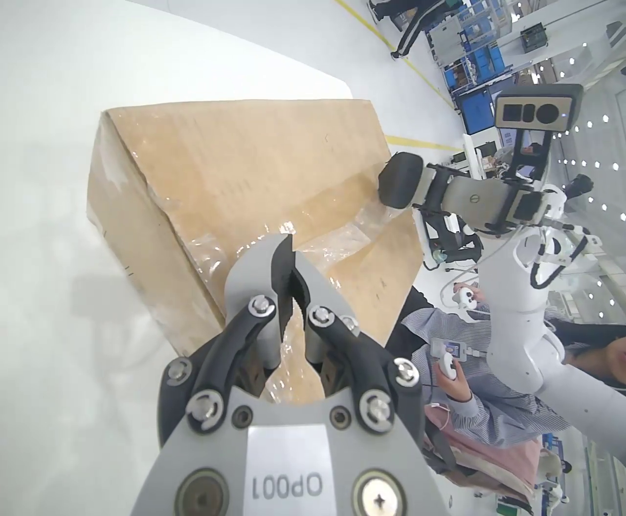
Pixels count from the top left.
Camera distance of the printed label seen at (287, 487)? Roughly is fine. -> It's about 2 inches away.
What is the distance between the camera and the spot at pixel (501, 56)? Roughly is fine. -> The spot at pixel (501, 56) sits about 182 inches away.
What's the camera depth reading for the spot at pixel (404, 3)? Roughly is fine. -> Roughly 132 inches from the viewpoint.
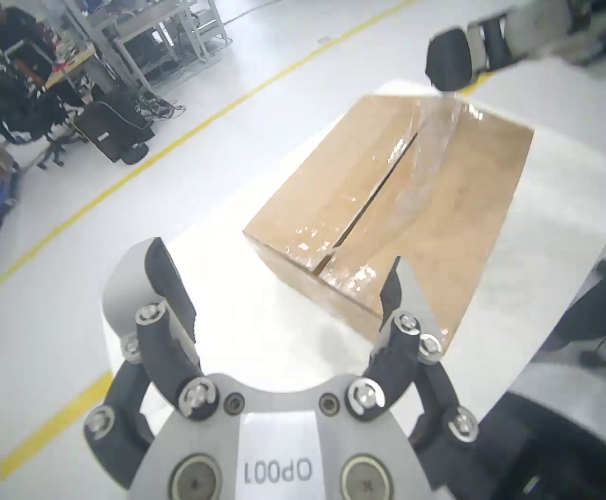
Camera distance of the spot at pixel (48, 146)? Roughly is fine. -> It's about 99 inches away.
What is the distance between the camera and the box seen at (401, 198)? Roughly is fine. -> The box seen at (401, 198) sits about 10 inches away.
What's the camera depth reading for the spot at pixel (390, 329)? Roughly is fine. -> Roughly 3 inches from the viewpoint.
